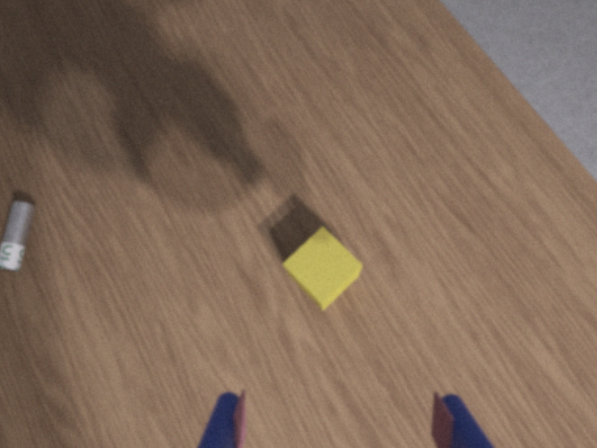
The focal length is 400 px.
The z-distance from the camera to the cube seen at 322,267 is twenty-four centimetres.
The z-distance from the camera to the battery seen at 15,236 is twenty-nine centimetres.
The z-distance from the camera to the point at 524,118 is thirty centimetres.
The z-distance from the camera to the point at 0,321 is twenty-nine centimetres.
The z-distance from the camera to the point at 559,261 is twenty-seven centimetres.
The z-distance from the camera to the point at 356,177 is thirty centimetres.
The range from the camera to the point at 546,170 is twenty-nine centimetres.
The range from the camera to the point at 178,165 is thirty-one centimetres.
